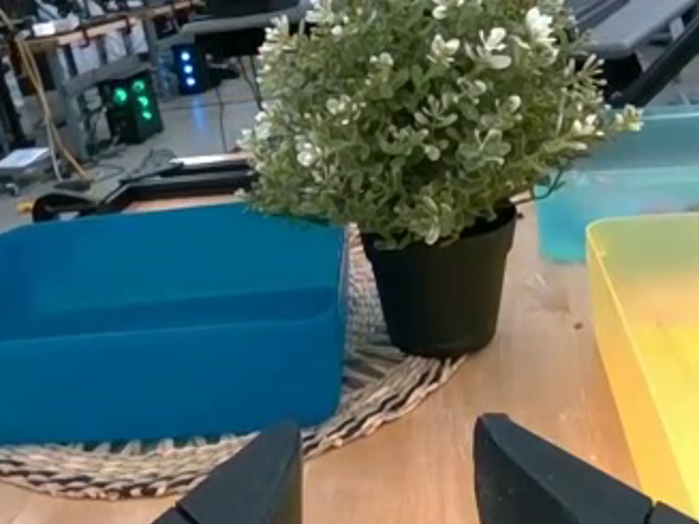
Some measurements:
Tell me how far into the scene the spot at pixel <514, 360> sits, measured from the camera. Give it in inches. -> 15.8 in
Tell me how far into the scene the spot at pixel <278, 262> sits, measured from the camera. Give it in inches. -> 19.6 in
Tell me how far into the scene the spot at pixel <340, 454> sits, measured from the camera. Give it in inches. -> 13.4 in
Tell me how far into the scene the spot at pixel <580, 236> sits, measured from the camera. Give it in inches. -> 19.0 in
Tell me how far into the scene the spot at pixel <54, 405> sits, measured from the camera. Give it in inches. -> 13.7 in
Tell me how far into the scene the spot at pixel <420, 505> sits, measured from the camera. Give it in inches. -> 11.8 in
